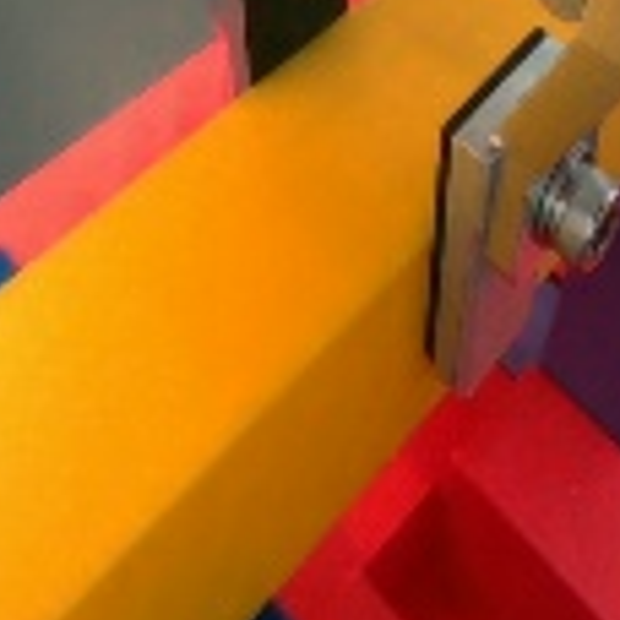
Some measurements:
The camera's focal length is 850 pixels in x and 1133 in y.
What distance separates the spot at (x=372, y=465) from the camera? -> 0.137 m
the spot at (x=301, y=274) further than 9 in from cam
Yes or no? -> No
